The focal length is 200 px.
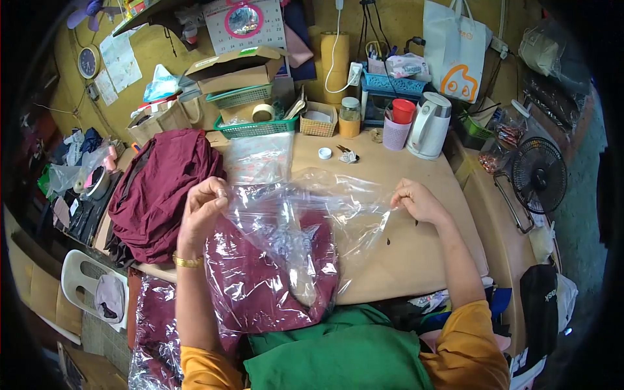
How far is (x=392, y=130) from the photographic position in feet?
1.940

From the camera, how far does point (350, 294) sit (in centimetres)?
40.6

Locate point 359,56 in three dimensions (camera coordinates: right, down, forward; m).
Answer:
(0.176, -0.498, 0.558)

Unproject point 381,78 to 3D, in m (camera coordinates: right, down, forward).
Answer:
(0.249, -0.411, 0.567)

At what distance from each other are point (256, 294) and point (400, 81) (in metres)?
0.766

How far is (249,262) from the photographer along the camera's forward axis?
16.76 inches

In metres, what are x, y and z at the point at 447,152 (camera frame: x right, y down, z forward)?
(0.665, -0.218, 0.774)

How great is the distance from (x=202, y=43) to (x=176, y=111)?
0.311 m

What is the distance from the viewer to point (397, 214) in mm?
484

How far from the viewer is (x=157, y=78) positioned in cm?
59.9

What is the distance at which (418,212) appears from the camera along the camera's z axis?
0.345 m

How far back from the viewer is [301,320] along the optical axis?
0.350 m

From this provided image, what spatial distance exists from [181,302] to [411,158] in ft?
2.434

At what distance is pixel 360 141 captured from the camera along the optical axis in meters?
0.689

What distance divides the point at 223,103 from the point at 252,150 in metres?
0.209

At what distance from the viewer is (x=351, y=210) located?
42.9cm

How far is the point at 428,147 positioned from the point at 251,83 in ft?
2.034
